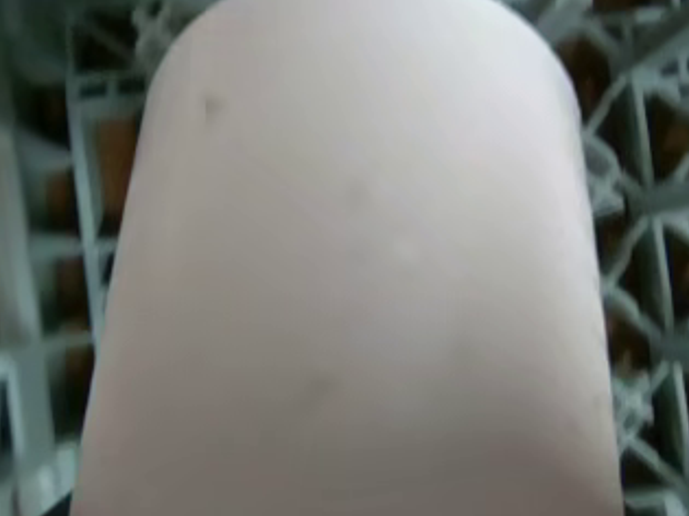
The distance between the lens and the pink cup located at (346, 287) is 7.7 cm.
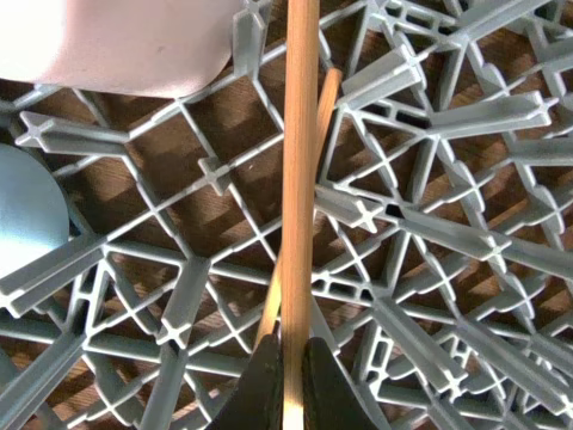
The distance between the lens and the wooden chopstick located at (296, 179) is 9.0 cm.
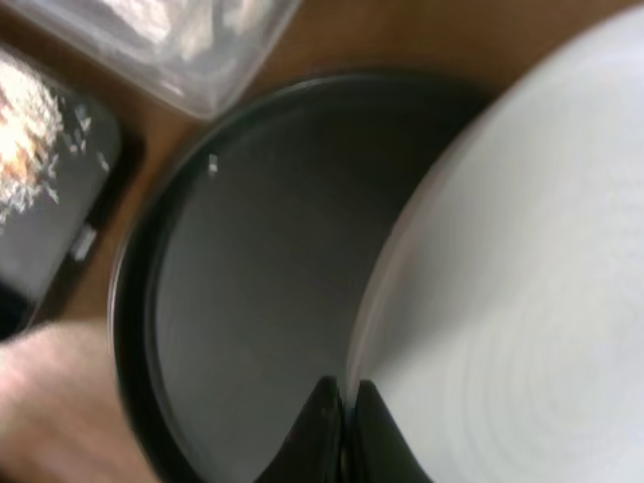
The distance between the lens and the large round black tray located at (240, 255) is 33.6 cm.
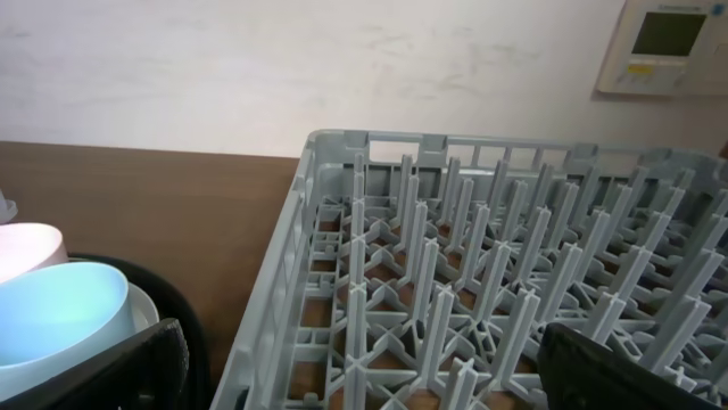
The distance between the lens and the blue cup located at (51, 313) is 21.0 cm.
